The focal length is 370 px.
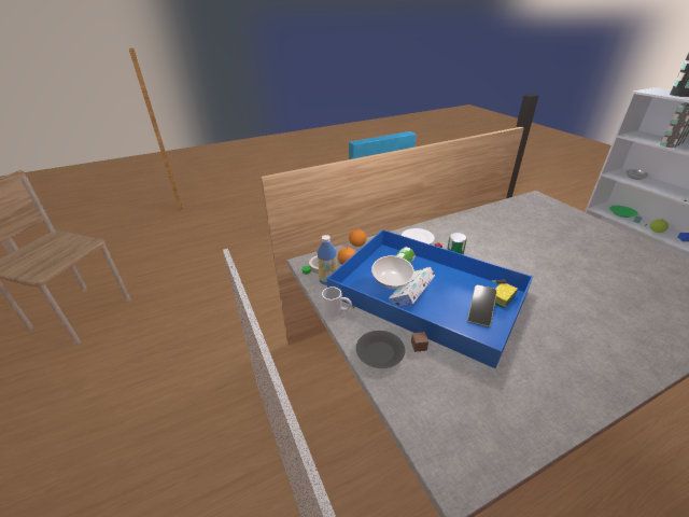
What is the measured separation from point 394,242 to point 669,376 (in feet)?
3.14

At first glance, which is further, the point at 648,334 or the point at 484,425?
the point at 648,334

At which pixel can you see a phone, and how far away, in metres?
[482,306], 1.217 metres

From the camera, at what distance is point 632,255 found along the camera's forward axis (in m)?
1.49

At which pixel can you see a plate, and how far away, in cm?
(419, 235), 164.7 cm

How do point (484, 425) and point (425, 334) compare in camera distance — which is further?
point (425, 334)

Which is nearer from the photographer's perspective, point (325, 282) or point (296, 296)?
point (325, 282)

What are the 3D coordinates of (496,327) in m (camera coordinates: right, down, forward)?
(0.490, 0.223, 1.176)

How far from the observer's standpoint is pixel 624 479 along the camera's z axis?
1.45 meters

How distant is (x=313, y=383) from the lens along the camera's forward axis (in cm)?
185.0

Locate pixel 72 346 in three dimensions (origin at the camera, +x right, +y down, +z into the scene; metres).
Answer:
(-1.555, 0.502, 2.091)

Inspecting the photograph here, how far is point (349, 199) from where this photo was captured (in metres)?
1.73

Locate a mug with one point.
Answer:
(334,305)

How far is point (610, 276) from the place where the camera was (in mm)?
1385

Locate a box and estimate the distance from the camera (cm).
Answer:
(412, 288), 122.1 cm

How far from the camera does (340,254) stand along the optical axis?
1435 mm

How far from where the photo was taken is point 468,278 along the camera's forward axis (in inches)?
54.62

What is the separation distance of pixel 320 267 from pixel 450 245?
0.51 meters

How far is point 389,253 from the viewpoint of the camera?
60.42 inches

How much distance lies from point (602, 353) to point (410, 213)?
109.2cm

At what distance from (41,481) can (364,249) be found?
1.62m
